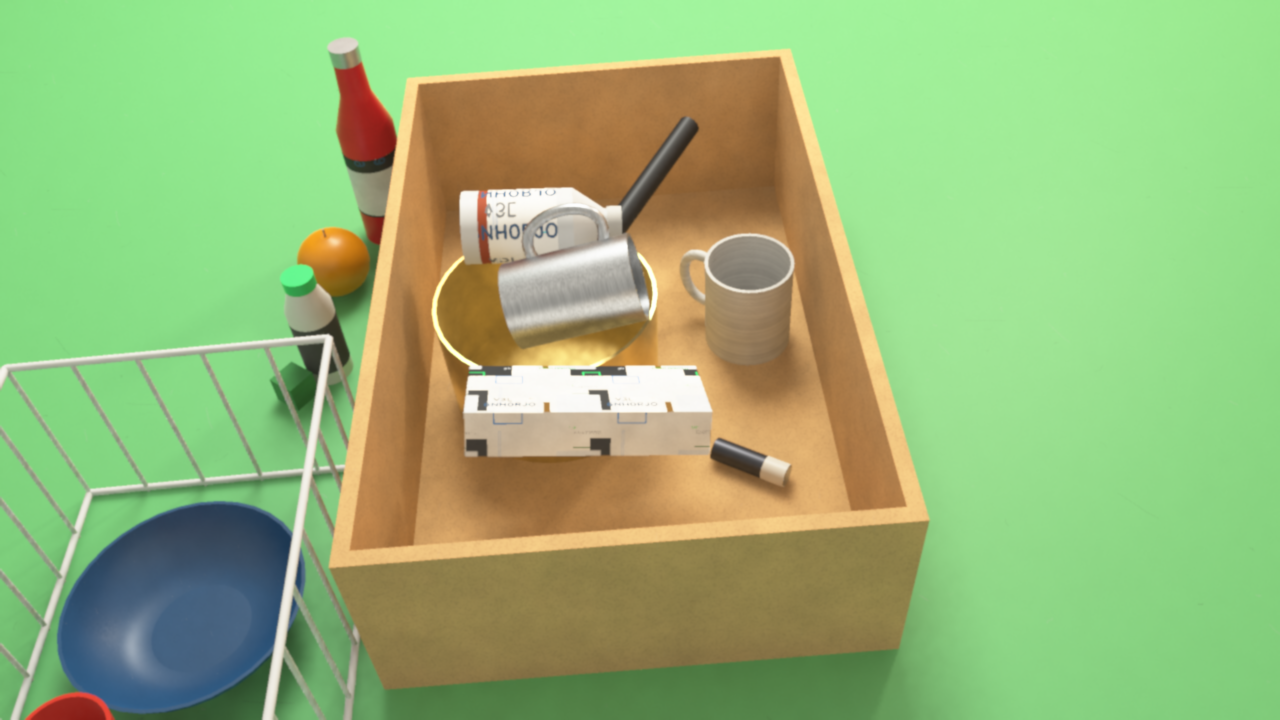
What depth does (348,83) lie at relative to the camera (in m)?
1.091

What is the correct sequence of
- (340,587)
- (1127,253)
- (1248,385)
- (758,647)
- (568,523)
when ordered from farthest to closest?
(1127,253), (1248,385), (568,523), (758,647), (340,587)

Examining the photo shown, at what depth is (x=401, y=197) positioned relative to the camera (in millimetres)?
1003

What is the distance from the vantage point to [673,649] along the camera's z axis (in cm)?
83.2

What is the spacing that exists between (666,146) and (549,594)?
50.2 centimetres

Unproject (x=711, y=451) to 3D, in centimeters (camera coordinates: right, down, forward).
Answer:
(6.3, 8.1, 97.3)

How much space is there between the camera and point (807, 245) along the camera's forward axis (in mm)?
1059

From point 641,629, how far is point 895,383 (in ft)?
1.247

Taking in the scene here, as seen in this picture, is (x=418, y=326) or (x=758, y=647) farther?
(x=418, y=326)

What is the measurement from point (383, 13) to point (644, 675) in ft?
3.656

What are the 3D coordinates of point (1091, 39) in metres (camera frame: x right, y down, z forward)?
(0.594, -0.422, 1.445)

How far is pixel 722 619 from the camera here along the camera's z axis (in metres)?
0.805

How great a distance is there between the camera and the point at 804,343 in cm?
108.2

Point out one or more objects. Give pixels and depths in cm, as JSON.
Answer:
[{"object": "cube", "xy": [296, 385], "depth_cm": 104.1}]

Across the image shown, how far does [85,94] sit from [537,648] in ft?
3.600

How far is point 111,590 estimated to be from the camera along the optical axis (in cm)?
89.6

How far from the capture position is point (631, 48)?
1.487 m

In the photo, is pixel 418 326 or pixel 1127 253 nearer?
pixel 418 326
